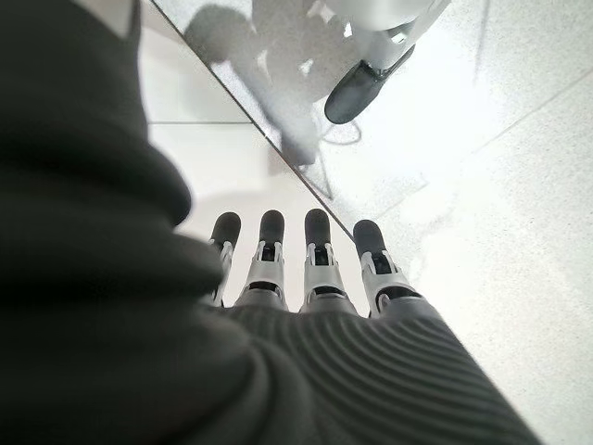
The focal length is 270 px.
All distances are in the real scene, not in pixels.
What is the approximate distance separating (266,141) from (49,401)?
0.49 meters

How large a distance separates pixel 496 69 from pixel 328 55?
10.77 inches

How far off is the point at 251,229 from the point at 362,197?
0.35 m

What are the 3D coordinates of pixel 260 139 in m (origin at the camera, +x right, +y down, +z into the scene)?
(-0.021, -0.150, 0.487)

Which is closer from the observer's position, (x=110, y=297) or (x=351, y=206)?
(x=110, y=297)

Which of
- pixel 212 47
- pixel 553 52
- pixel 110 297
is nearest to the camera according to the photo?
pixel 110 297

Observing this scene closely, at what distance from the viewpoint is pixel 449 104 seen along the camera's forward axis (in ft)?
1.57

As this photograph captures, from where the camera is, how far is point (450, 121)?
1.600 ft

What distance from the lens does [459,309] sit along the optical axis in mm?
584

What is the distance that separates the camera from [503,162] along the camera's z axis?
483 millimetres

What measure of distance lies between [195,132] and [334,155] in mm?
320

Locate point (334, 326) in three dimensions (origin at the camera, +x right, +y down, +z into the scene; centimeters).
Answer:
(1.5, 2.4, 6.6)

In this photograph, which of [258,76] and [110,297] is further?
[258,76]

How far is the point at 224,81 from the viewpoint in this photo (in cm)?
57.8

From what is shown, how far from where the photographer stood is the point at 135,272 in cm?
5.5

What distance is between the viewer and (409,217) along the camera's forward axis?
1.831 feet

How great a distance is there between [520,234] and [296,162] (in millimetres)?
437

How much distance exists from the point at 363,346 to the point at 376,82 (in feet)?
1.67

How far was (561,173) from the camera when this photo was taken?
18.13 inches

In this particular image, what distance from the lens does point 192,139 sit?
315 mm

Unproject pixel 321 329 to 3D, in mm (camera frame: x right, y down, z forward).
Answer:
(12, 25, 65)

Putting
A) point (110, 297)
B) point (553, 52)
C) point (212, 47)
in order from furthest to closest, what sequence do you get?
point (212, 47)
point (553, 52)
point (110, 297)

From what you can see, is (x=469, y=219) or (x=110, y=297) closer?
(x=110, y=297)
